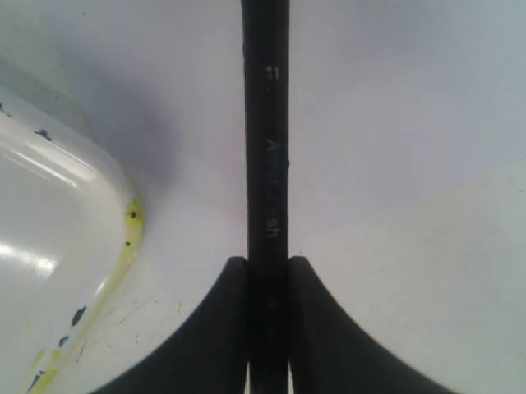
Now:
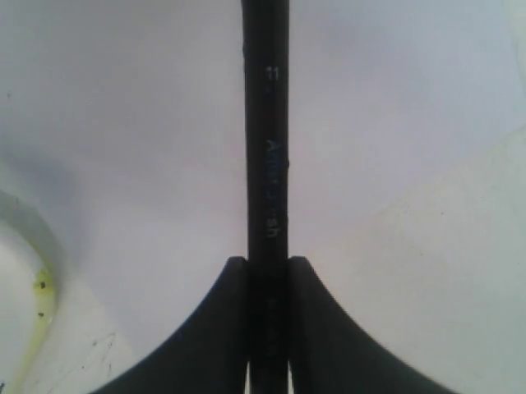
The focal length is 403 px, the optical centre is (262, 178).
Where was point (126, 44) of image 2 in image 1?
out of view
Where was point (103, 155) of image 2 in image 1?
[195, 96]
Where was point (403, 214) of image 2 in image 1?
[479, 189]
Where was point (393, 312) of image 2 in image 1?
[454, 287]
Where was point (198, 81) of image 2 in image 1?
[294, 29]
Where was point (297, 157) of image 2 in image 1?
[382, 118]
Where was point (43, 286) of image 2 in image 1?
[133, 216]
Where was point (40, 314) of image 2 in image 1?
[127, 243]
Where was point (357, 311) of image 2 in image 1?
[419, 282]
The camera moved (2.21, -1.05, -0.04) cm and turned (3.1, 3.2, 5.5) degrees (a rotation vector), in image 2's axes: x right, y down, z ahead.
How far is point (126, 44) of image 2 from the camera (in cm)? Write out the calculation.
In image 1: out of view, so can't triangulate
Depth by eye ≈ 14.1 cm
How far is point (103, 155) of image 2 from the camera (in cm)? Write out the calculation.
In image 1: (195, 96)
Lens distortion: small
With the camera's turn undone = (195, 96) rotated by (-3.1, -3.2, -5.5) degrees = (166, 126)
Parallax in x = 166 - 103 = 63 px
Pixels from centre = 166 - 262 = -96 px
Depth = (focal length * move right - pixels from centre * move ahead) / parallax = (403 * 2.21 - (-96) * (-0.04)) / 63 = (890.63 - 3.84) / 63 = 886.79 / 63 = 14.1 cm
